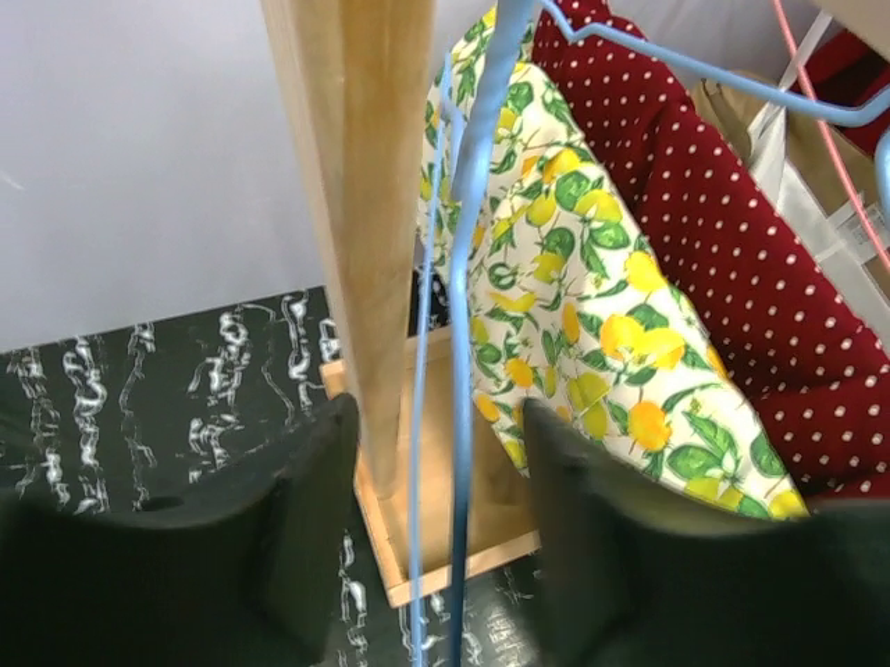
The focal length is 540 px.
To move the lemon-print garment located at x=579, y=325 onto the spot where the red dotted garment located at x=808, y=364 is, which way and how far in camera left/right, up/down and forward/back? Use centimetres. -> 9.6 to the right, 1.8 down and 3.5 back
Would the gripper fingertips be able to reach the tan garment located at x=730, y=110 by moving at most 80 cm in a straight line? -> yes
